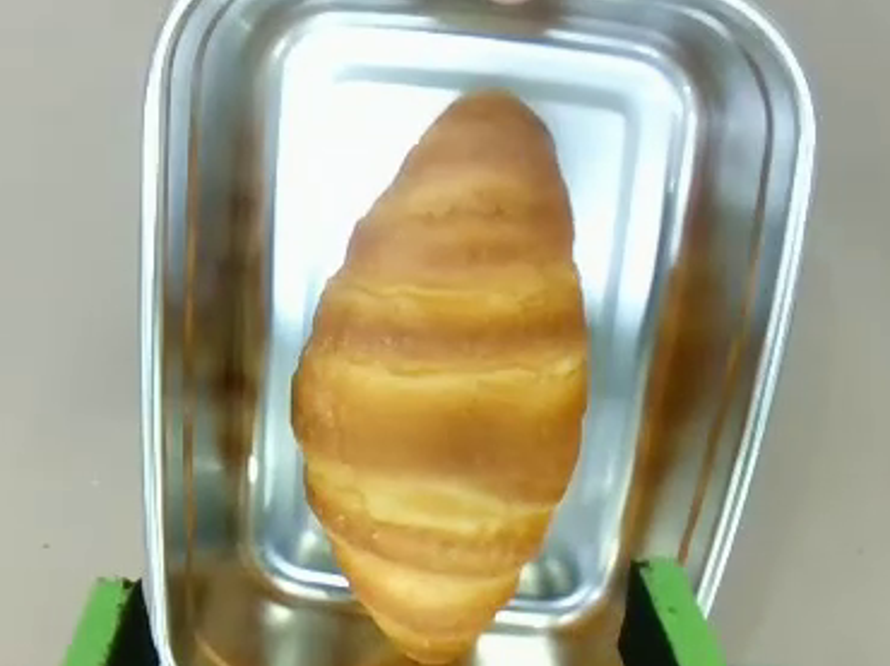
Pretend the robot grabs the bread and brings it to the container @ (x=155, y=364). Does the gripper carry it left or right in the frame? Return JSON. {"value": "left"}
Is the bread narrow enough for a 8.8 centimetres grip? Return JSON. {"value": true}
